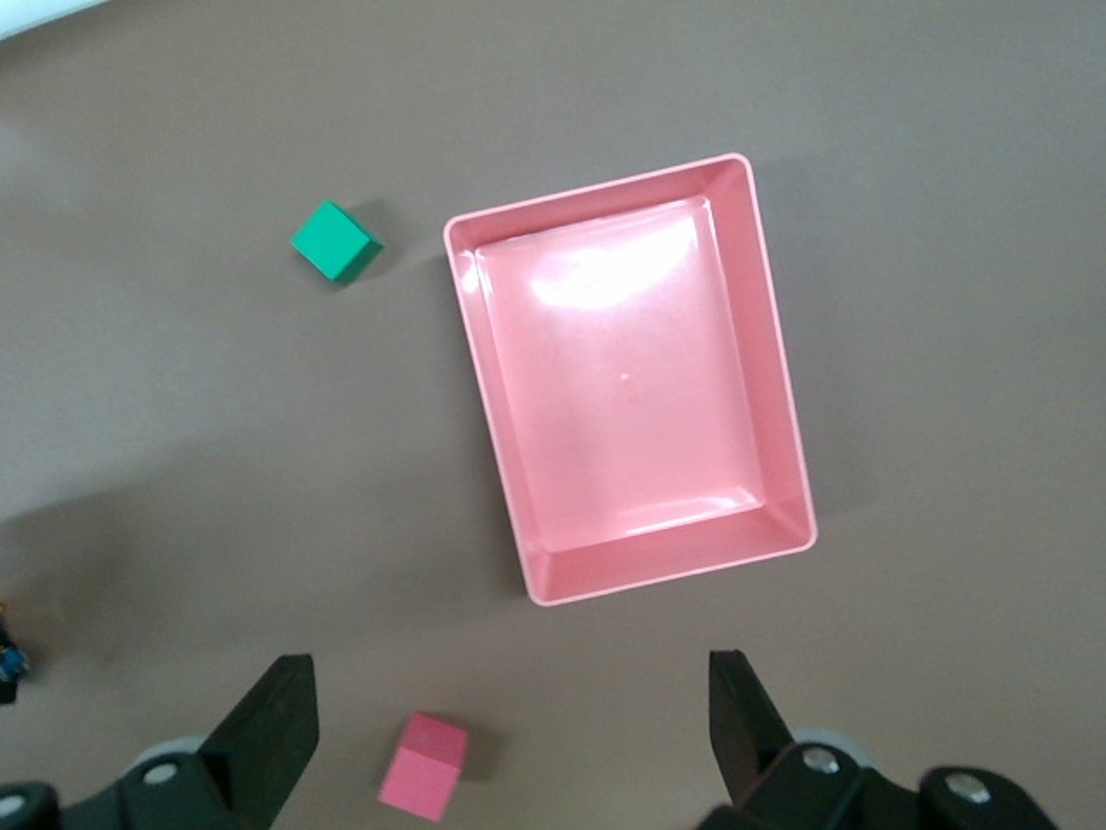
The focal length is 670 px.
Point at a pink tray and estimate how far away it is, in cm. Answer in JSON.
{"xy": [619, 303], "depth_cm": 61.9}
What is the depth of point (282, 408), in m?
0.634
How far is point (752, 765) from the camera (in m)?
0.115
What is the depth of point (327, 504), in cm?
64.7
